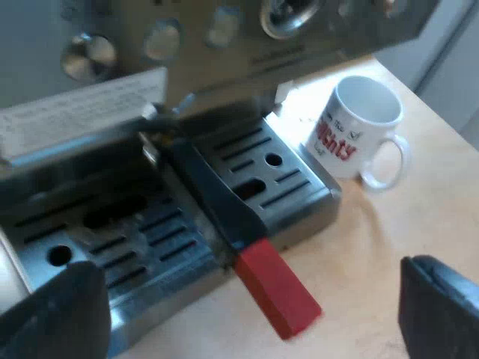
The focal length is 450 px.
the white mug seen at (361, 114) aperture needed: 4 inches
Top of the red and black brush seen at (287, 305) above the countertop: 8 inches
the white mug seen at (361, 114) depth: 22 inches
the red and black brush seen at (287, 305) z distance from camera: 9 inches
